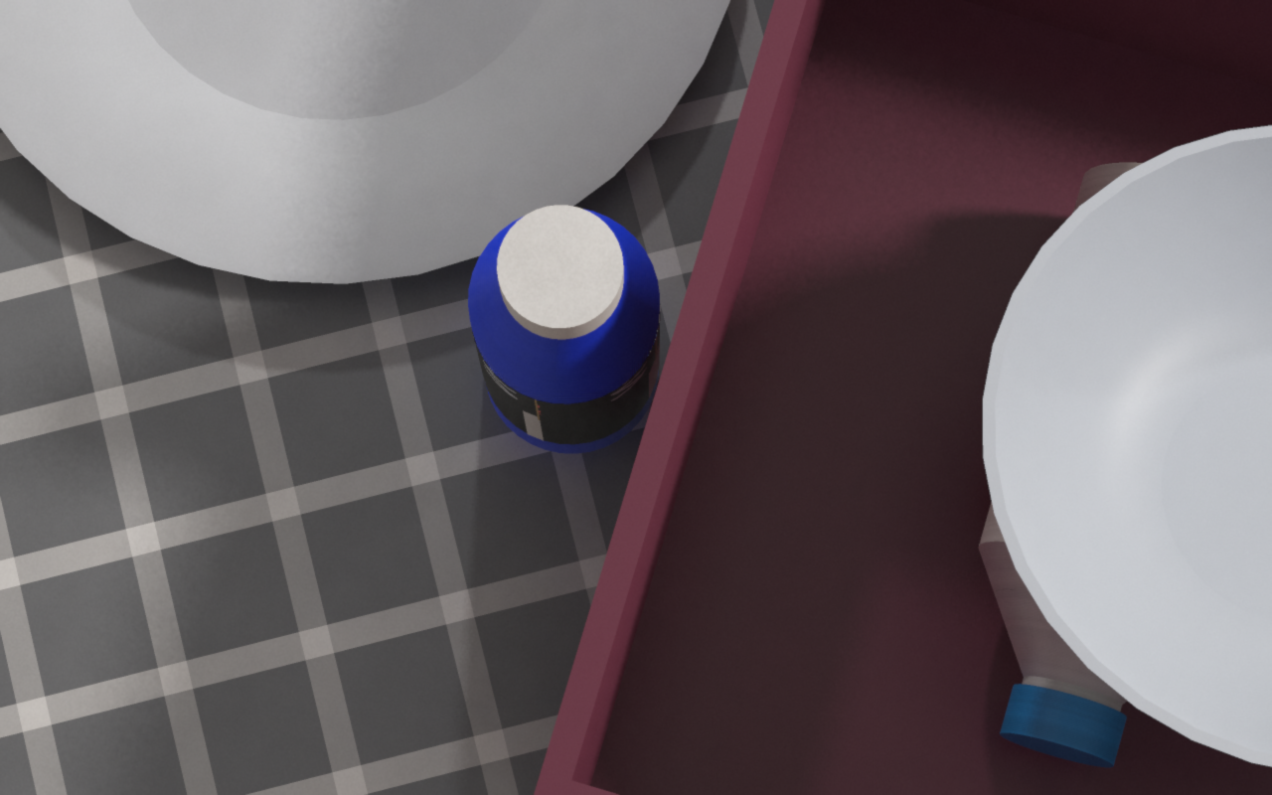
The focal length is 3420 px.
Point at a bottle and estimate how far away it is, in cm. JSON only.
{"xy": [566, 328], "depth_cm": 80.9}
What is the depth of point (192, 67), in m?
0.944
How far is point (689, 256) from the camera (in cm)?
93.7
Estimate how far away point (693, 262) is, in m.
0.937
